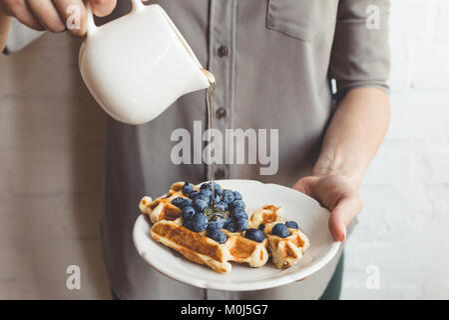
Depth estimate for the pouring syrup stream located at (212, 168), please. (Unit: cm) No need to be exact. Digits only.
71
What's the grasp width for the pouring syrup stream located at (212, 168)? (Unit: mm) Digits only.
4
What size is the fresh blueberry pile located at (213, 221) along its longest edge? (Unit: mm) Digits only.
106
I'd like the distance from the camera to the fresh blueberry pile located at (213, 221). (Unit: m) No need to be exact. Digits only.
0.67
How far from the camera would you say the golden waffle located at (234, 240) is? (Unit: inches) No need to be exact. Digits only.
26
